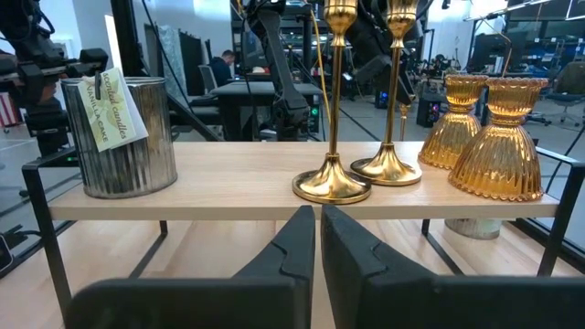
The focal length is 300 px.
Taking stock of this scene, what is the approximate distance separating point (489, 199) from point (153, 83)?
28.2 centimetres

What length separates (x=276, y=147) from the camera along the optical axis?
37.9 centimetres

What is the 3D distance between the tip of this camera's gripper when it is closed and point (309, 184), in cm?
13.6

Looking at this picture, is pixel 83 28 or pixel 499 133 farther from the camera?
pixel 83 28

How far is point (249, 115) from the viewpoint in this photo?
3.973 ft

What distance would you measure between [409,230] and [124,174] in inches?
15.97

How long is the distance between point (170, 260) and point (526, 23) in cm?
536.1

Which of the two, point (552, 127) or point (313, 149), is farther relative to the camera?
point (552, 127)

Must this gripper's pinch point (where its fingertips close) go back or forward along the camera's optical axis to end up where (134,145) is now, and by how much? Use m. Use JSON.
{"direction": "forward", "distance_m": 0.117}

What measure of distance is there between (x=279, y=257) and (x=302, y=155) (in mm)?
281

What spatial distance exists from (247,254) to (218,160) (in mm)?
150

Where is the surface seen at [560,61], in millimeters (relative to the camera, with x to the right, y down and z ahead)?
(3827, -1477, 4168)

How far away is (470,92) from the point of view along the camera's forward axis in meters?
0.29

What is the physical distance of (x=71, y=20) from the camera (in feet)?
13.54

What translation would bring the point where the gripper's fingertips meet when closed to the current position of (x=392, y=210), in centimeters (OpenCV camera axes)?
(6.7, 1.5, 11.7)

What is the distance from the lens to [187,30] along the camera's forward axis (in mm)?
4932

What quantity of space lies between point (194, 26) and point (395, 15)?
5.45m

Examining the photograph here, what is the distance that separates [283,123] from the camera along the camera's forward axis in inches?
28.93

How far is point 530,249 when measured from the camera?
16.61 inches

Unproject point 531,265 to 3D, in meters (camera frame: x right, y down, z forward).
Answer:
(0.319, 0.131, 0.389)

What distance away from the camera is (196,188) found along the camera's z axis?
255mm

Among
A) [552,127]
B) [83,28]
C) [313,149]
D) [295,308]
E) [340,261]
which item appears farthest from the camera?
[552,127]

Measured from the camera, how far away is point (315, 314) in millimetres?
310

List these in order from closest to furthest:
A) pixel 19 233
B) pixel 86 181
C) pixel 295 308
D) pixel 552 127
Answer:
1. pixel 295 308
2. pixel 86 181
3. pixel 19 233
4. pixel 552 127

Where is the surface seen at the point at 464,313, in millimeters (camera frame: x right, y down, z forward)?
(21, 18, 36)

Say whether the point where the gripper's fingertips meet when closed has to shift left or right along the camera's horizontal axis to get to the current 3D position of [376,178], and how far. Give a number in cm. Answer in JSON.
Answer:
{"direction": "right", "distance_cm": 6.6}
